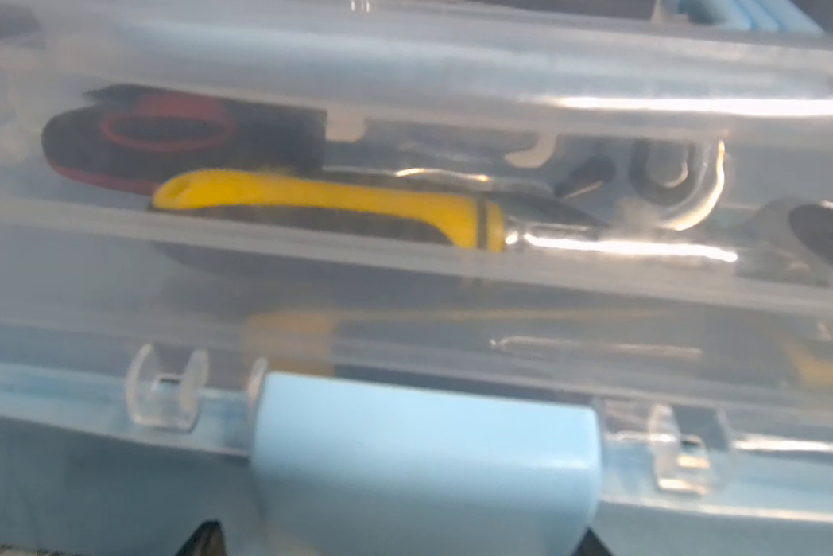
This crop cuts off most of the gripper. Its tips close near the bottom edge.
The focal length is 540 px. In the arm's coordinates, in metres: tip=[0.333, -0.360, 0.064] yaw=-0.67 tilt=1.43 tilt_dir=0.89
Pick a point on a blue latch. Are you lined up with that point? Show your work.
Blue latch: at (426, 468)
Where the gripper would land, going straight down: (384, 553)
Gap right in the picture ≈ 0.003 m
Gap up in the picture ≈ -0.008 m (as if seen from straight overhead; perspective puts the point's pixel above the landing spot)
Picture right, in the arm's axes = (cos(yaw), sin(yaw)) = (cos(-0.67), sin(-0.67)) = (0.784, -0.621)
Picture up, in the arm's axes = (-sin(yaw), cos(yaw)) = (0.621, 0.784)
Move = gap right * picture right + gap up * picture up = 0.003 * (0.784, -0.621) + (-0.008) * (0.621, 0.784) = (-0.003, -0.008) m
Target = tip + move = (0.333, -0.360) + (-0.003, -0.008) = (0.330, -0.368) m
Length of the move = sqrt((-0.003)^2 + (-0.008)^2) = 0.009 m
Lined up (within 0.02 m)? 0.009 < 0.02, so yes
